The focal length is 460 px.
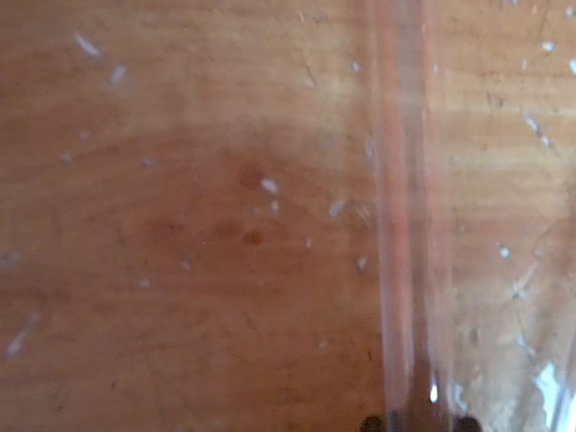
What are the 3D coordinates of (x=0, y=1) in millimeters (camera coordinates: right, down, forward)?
(-49, -37, 101)

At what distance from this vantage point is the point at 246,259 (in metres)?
0.099

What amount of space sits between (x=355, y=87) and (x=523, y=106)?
0.118 feet

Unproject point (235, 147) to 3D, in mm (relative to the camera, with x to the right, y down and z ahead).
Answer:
(-9, -13, 97)

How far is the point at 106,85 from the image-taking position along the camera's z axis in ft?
0.326

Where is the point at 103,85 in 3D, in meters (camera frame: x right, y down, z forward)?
(-0.032, -0.023, 0.099)

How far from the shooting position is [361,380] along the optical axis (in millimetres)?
98

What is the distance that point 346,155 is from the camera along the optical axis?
9.4 cm

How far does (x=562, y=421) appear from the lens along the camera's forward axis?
0.302ft

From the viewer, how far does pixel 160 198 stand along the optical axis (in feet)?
0.328

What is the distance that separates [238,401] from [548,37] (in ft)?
0.313

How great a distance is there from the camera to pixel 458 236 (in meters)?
0.092

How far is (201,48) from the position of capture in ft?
0.316

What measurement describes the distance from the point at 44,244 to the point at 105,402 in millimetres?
30

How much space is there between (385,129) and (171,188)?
43 mm

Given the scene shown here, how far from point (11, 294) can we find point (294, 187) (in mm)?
54

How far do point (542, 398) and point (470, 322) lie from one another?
0.92 inches

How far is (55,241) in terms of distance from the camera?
103mm
